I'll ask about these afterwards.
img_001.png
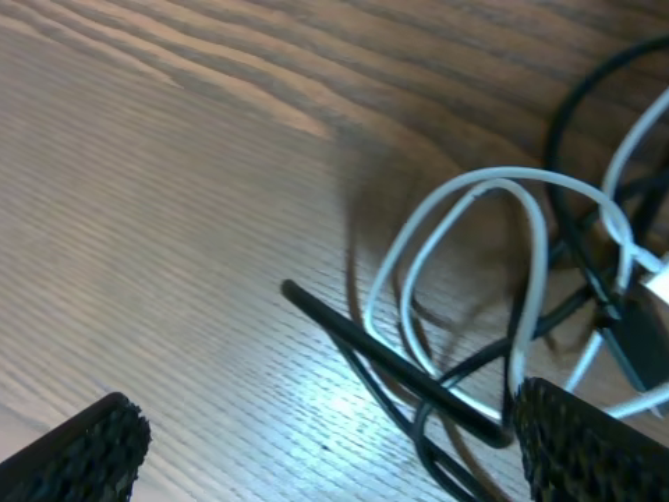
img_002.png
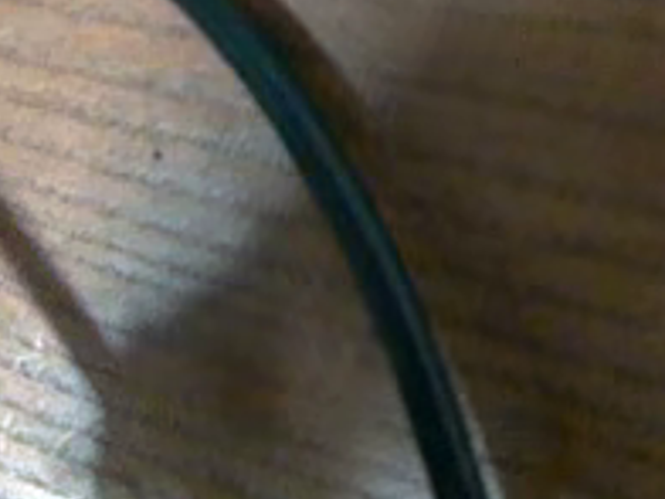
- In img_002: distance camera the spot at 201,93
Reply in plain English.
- The camera is separated from the spot at 201,93 by 10.5 cm.
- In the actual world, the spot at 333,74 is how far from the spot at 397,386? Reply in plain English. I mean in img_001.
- The distance from the spot at 333,74 to the spot at 397,386 is 12.5 cm.
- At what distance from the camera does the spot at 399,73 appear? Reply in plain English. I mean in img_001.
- The estimated depth of the spot at 399,73 from the camera is 17.0 cm.
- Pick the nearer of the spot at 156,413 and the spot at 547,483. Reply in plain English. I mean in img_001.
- Out of the spot at 156,413 and the spot at 547,483, closest to the camera is the spot at 547,483.
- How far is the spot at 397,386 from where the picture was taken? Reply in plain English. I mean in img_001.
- The distance between the camera and the spot at 397,386 comes out to 18.0 cm.
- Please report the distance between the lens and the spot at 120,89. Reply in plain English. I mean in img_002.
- The spot at 120,89 lies at roughly 10.8 cm from the camera.
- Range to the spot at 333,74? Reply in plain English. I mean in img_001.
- The camera is separated from the spot at 333,74 by 17.7 cm.
